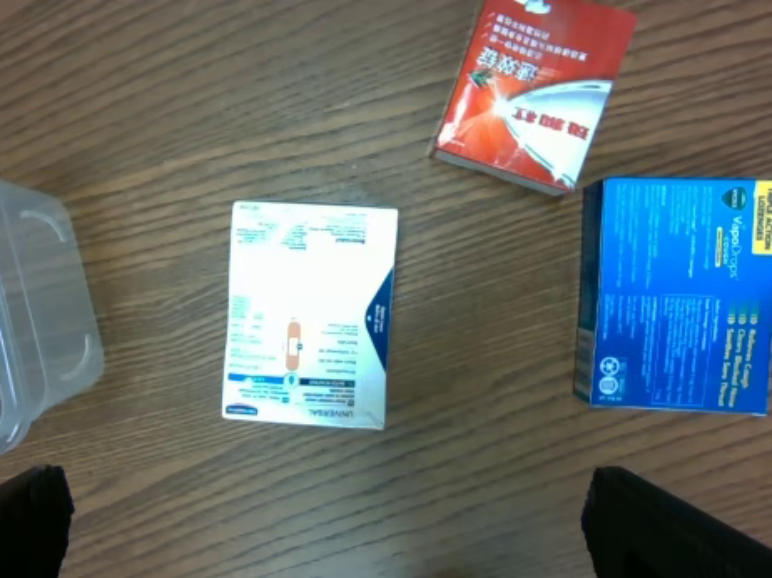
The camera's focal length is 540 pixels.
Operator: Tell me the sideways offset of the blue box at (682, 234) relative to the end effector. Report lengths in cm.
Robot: right 17.2 centimetres
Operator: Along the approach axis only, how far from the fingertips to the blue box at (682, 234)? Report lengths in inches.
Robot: about 6.9 inches
